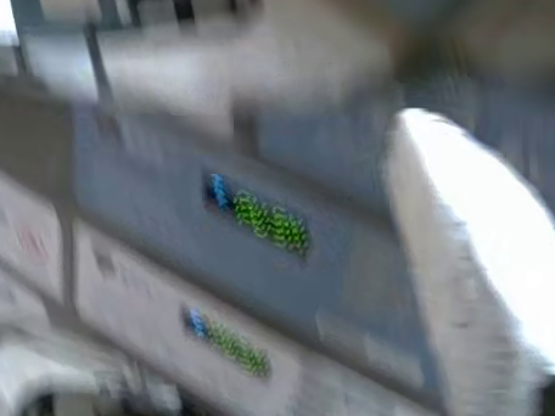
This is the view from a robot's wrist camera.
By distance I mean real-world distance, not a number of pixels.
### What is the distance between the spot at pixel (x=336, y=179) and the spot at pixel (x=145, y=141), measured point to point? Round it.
Approx. 12 cm

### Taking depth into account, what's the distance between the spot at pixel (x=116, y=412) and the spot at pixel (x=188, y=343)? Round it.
Approx. 20 cm

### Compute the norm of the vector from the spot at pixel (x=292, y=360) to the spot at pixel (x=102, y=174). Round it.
Approx. 17 cm

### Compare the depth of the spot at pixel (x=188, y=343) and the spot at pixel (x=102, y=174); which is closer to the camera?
The spot at pixel (x=102, y=174)

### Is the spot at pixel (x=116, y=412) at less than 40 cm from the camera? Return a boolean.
False

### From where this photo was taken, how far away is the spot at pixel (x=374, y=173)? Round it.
Approx. 40 cm

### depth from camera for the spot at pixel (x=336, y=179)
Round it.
Approx. 41 cm

